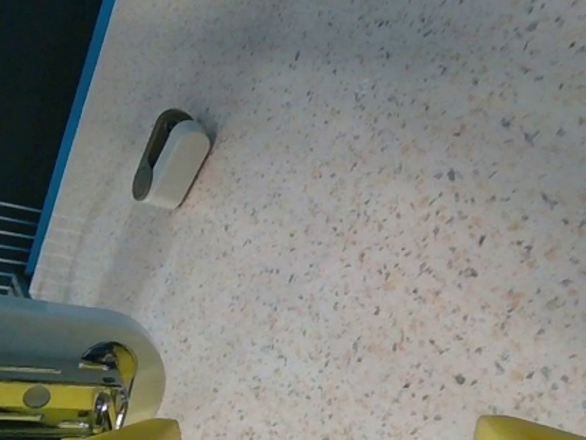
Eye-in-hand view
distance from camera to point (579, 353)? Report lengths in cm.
14.9cm
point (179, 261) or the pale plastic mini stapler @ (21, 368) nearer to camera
The pale plastic mini stapler @ (21, 368)
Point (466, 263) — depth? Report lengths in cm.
18.6cm
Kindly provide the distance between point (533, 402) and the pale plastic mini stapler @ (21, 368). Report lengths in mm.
145mm
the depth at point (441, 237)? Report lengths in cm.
19.6cm
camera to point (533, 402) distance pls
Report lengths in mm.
156mm
